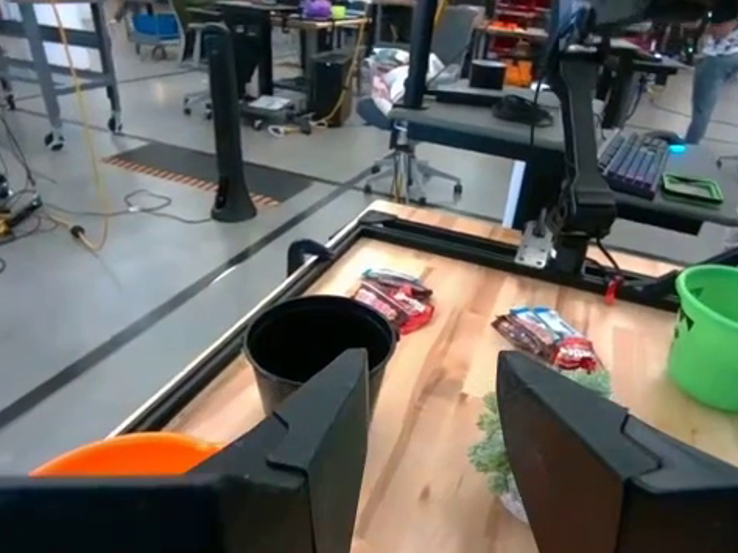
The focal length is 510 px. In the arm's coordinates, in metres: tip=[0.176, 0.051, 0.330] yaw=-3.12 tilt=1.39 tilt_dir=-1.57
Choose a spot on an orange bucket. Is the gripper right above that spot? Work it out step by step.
Orange bucket: pixel (144, 452)
Where the gripper would land: below the picture
Offset right in the picture ≈ -0.160 m
Offset up in the picture ≈ 0.153 m
Picture right, in the arm's axes = (cos(yaw), sin(yaw)) = (cos(-3.12), sin(-3.12)) = (-1.000, -0.022)
Picture up, in the arm's axes = (-sin(yaw), cos(yaw)) = (0.022, -1.000)
Move = offset right × picture right + offset up × picture up = -0.160 × (-1.000, -0.022) + 0.153 × (0.022, -1.000) = (0.163, -0.149) m
Goal = tip + move = (0.176, 0.051) + (0.163, -0.149) = (0.339, -0.098) m
Length of the move = √(0.163² + (-0.149)²) = 0.221 m
Lined up (within 0.02 m)? 0.221 ≥ 0.02, so no
